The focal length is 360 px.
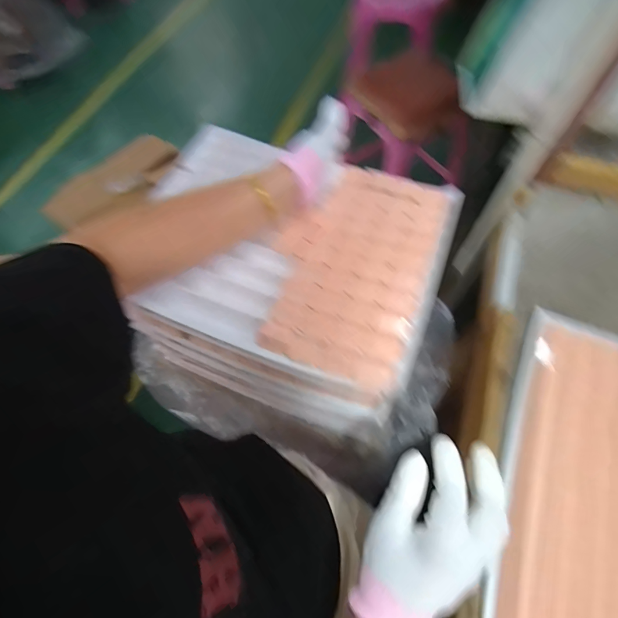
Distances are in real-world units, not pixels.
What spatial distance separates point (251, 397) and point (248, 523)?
0.207 m

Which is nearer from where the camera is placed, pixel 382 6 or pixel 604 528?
pixel 604 528

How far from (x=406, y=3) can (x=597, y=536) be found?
5.737 feet

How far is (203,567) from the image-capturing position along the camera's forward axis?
0.220m

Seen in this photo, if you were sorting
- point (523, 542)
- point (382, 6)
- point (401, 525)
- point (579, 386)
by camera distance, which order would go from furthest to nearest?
point (382, 6) > point (579, 386) > point (523, 542) > point (401, 525)

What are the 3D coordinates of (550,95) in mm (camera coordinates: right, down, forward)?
(321, -284, 484)

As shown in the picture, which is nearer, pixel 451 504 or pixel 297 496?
pixel 451 504

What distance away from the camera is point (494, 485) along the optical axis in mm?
270

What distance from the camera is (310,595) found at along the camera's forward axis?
0.421 metres

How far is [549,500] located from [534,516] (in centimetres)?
2.4

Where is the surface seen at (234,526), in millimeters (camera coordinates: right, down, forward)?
(-95, 278, 463)

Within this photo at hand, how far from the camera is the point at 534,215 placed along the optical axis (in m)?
0.527

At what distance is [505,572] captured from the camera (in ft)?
1.163

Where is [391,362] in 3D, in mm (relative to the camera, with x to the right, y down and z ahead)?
(88, 57, 388)

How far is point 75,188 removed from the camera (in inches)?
47.48

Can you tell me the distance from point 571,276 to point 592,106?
225mm

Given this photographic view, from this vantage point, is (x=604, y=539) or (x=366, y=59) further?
(x=366, y=59)

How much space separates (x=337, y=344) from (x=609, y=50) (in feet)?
1.487

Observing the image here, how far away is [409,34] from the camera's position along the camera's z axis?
1.447 meters

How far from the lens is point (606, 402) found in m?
0.422

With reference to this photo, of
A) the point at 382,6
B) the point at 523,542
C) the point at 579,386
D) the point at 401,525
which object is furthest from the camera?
the point at 382,6

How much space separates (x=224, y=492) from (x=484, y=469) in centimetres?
33.4

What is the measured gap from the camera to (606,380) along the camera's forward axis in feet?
1.418
